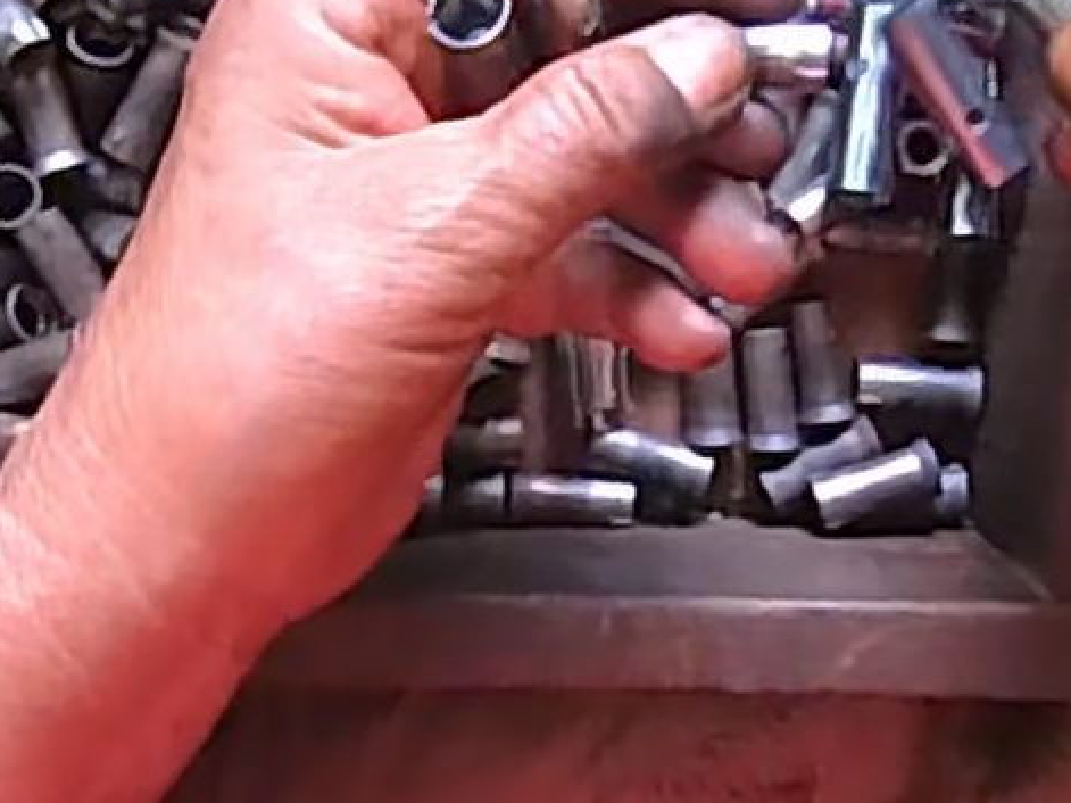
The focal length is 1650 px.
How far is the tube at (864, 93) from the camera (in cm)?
31.0
